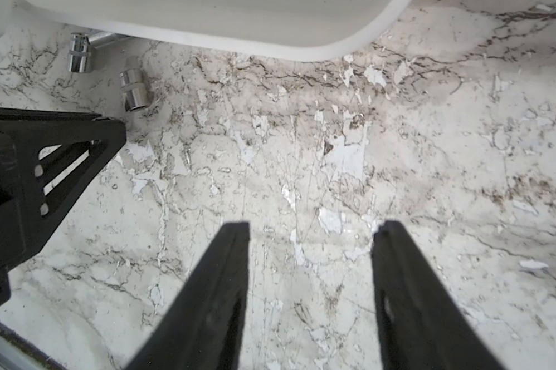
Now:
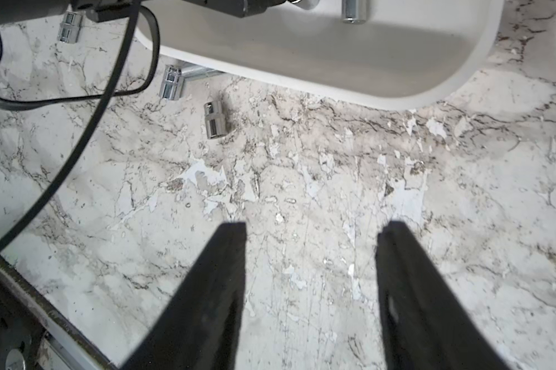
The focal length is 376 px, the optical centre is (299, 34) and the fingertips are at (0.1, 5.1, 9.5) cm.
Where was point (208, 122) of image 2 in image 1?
[126, 94]
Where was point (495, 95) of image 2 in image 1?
[435, 34]
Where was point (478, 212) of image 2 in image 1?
[421, 161]
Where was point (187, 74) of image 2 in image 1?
[96, 42]
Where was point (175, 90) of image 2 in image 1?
[86, 62]
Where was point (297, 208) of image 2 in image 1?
[232, 177]
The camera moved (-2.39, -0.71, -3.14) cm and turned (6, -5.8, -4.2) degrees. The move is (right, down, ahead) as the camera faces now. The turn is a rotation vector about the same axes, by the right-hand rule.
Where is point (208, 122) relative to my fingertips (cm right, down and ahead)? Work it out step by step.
In image 1: (126, 94)
Lens distortion: small
Without the rotation = (126, 94) rotated by (-6, 5.8, 4.2) degrees = (162, 121)
Disparity in x = 162 - 208 = -46 px
Pixels from centre = 162 - 299 = -137 px
Depth = (focal length × move right - pixels from centre × move ahead) / disparity = (376 × (-2.39) - (-137) × (-3.14)) / (-46) = (-898.64 - 430.18) / (-46) = -1328.82 / (-46) = 28.9 cm
Right of the camera ≈ -7.0 cm
Down from the camera ≈ 6.4 cm
From the fingertips = (right, down, depth) - fingertips = (-7.0, 6.4, 28.9) - (0.1, 5.1, 9.5) = (-7.1, 1.3, 19.4) cm
Would closing now pinch that exact spot? no
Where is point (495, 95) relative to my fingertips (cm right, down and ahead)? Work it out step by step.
In image 1: (435, 34)
Lens distortion: small
Without the rotation = (435, 34) rotated by (-6, 5.8, 4.2) degrees = (479, 86)
Disparity in x = 479 - 495 = -16 px
Pixels from centre = 479 - 299 = 180 px
Depth = (focal length × move right - pixels from centre × move ahead) / disparity = (376 × (-2.39) - 180 × (-3.14)) / (-16) = (-898.64 - (-565.2)) / (-16) = -333.44 / (-16) = 20.8 cm
Right of the camera ≈ 10.8 cm
Down from the camera ≈ 3.2 cm
From the fingertips = (right, down, depth) - fingertips = (10.8, 3.2, 20.8) - (0.1, 5.1, 9.5) = (10.7, -1.9, 11.3) cm
Would closing now pinch that exact spot? no
